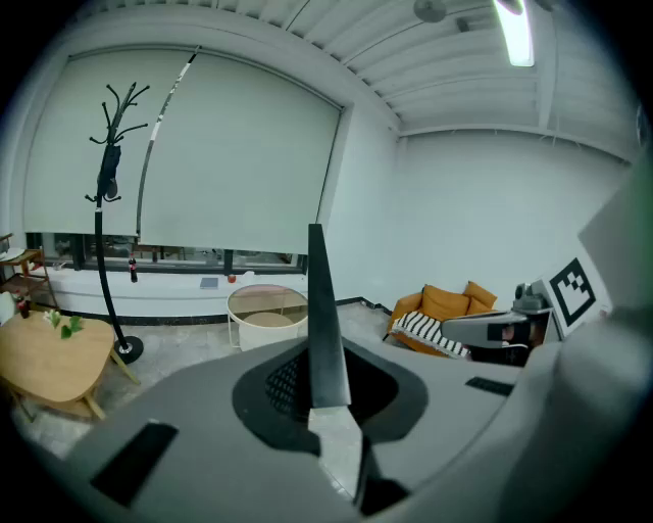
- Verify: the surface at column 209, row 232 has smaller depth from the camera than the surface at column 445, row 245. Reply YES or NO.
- YES
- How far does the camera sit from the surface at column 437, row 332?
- approximately 1150mm
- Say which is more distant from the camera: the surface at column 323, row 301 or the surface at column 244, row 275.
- the surface at column 244, row 275
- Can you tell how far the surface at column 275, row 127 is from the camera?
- approximately 1163mm
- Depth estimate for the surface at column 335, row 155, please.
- approximately 1544mm
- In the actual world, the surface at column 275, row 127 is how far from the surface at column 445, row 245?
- approximately 2244mm
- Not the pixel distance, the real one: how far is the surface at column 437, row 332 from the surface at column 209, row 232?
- approximately 2206mm
